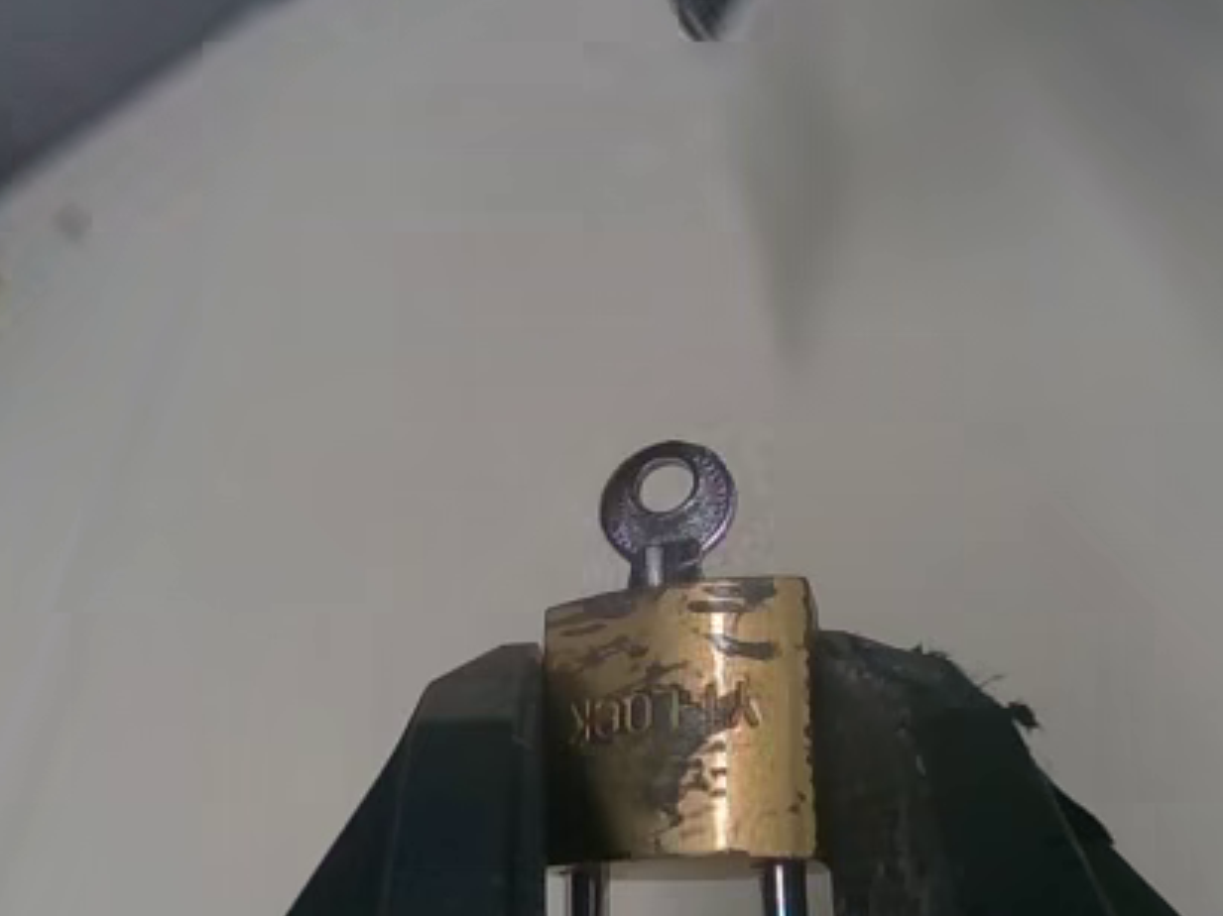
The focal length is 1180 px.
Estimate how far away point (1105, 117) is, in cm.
21.1
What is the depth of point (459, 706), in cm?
8.3
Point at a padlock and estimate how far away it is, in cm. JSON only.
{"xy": [682, 724], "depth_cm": 9.1}
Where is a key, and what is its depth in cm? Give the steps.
Pixel: (662, 507)
Endpoints: (608, 542), (733, 480)
Size in the image = sqrt((733 - 608)**2 + (542 - 480)**2) = 140 px
Real size ~ 1.2 cm
Depth = focal length * real size / size in the image = 1180 * 1.2 / 140 = 10.1 cm
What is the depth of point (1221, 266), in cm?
18.1
